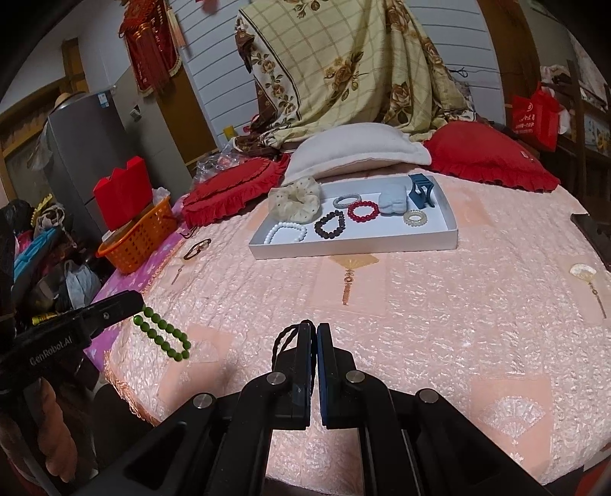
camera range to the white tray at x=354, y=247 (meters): 0.34
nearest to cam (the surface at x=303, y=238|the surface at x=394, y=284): surface at x=394, y=284
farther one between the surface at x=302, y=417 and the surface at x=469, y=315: surface at x=469, y=315
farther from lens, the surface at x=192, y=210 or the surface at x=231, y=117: surface at x=231, y=117
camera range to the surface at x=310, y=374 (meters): 0.08
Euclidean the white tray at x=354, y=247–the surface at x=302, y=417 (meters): 0.29
